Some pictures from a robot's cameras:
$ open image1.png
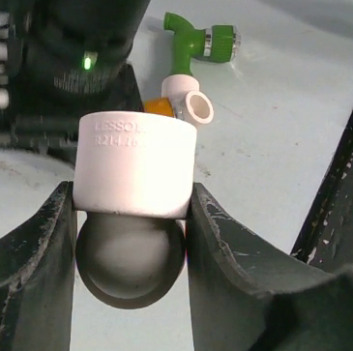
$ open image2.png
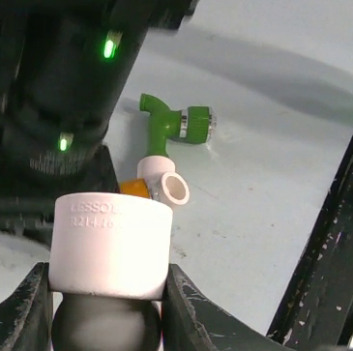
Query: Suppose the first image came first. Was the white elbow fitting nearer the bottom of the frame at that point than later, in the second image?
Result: no
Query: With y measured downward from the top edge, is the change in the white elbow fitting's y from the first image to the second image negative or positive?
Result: positive
